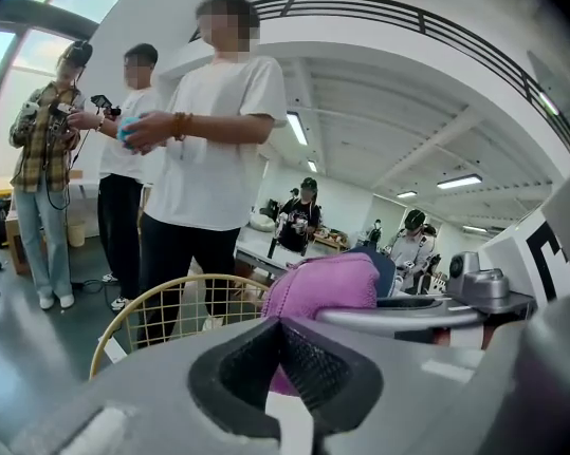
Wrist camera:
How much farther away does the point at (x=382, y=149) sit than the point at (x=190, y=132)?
~242.7 cm

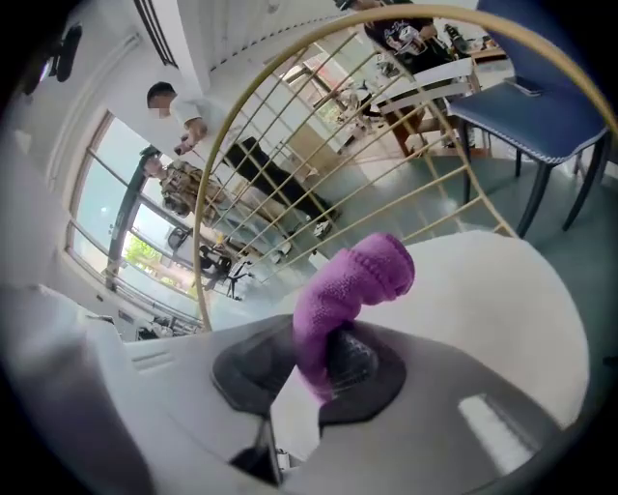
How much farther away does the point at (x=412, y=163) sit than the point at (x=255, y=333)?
~77.8 cm

